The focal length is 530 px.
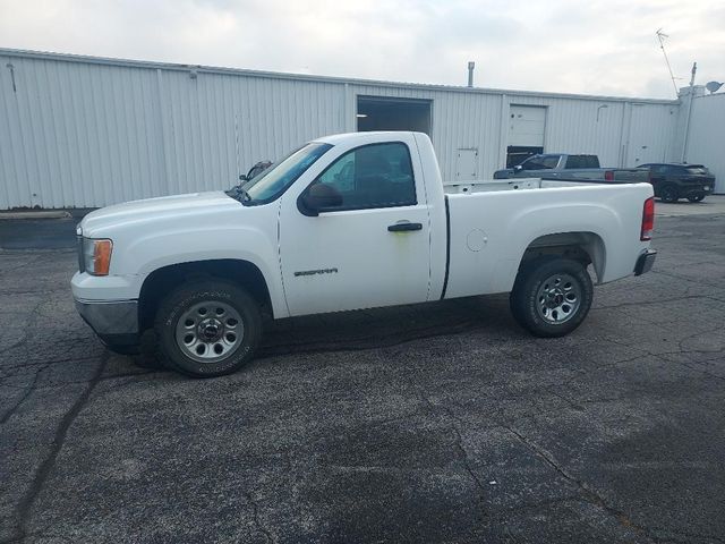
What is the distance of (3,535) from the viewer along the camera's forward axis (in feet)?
8.52

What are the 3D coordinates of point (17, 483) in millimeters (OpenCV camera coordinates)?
(-1967, 1205, 3031)

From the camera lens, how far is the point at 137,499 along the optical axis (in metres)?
2.89

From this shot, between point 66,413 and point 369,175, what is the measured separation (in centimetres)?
305

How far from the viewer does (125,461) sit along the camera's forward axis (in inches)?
128

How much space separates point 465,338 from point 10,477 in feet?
13.0

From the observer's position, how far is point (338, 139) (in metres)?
4.80

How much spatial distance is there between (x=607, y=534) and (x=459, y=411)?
1.40 metres

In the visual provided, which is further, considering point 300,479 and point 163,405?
point 163,405

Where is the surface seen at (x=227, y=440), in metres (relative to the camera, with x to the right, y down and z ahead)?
(-0.89, 1.11, 3.51)

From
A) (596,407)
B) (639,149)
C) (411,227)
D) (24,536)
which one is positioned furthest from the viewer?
(639,149)

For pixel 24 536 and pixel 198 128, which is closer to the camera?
pixel 24 536

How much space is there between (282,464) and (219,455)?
0.43 meters

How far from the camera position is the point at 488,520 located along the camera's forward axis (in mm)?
2695

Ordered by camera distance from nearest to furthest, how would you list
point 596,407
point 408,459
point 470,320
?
point 408,459 < point 596,407 < point 470,320

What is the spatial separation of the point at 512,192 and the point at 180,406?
3.46m

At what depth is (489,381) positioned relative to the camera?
4.43m

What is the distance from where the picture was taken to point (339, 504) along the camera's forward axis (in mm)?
2826

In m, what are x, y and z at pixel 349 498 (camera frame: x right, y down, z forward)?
(-0.07, 1.23, 2.88)

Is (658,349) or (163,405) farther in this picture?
(658,349)

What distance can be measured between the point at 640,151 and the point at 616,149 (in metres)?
2.00

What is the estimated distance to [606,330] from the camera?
5797mm

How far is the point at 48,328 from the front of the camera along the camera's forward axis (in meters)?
5.95
